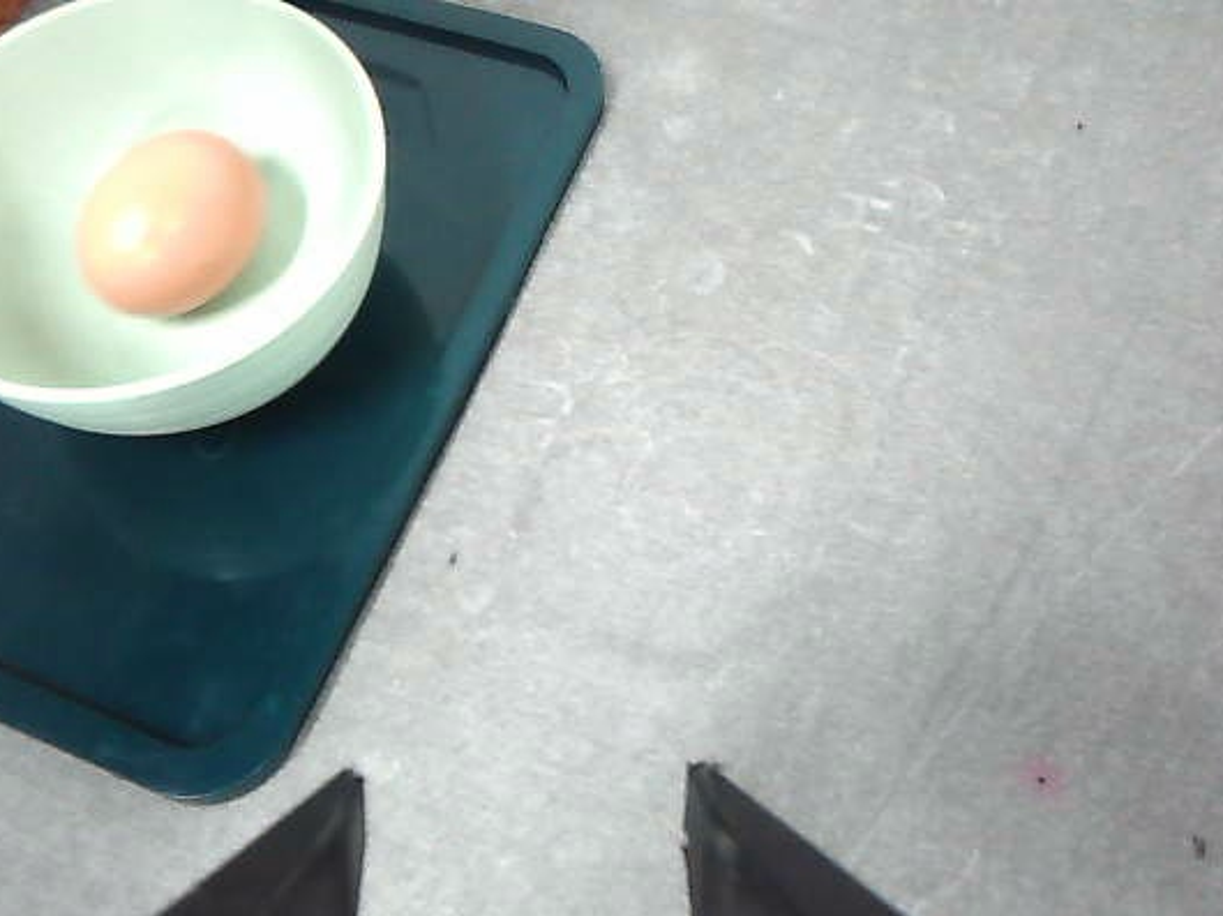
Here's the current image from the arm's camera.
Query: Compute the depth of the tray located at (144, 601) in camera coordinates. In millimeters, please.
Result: 288 millimeters
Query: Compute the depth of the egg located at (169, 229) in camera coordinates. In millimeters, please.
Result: 286 millimeters
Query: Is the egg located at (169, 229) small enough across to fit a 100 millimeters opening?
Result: Yes
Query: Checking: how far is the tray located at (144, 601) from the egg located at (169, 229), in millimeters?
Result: 102 millimeters
